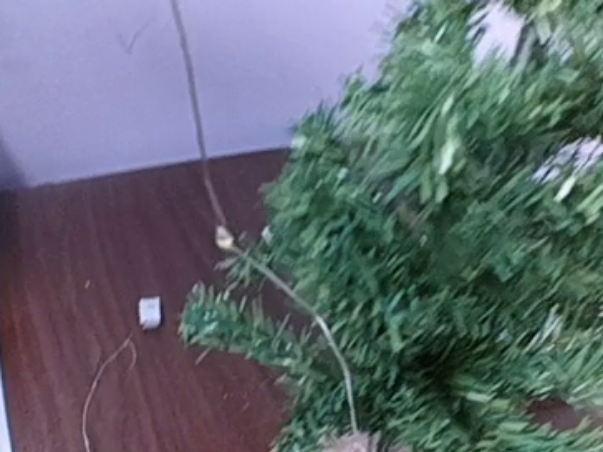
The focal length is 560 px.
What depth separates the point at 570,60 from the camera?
166 mm

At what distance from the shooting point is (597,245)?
0.191 metres

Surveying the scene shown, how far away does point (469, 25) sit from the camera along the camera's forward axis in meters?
0.208

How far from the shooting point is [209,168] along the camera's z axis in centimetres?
76.2

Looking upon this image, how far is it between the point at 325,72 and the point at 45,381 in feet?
2.002

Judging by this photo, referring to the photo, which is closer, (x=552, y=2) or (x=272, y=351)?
(x=552, y=2)

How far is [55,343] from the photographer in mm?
488

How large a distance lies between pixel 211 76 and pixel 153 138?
11.9cm

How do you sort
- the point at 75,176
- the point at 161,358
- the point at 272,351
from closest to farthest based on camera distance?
the point at 272,351, the point at 161,358, the point at 75,176

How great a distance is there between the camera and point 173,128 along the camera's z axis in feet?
2.573

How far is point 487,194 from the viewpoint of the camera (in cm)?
17.1

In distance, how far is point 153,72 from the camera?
719mm

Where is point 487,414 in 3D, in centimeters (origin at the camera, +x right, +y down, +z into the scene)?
(8.5, 8.7, 23.9)

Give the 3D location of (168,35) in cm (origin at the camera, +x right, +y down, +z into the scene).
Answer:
(-17.8, -24.9, 69.9)

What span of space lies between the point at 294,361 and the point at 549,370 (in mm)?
133

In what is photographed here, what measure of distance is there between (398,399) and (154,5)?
0.597m

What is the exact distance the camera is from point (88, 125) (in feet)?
2.353

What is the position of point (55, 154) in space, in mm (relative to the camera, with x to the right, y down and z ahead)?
(-337, -97, 716)

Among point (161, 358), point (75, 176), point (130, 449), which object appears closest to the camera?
point (130, 449)

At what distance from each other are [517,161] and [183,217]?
54.0 cm

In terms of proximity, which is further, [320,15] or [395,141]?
[320,15]

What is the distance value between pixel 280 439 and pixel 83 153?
0.626 m
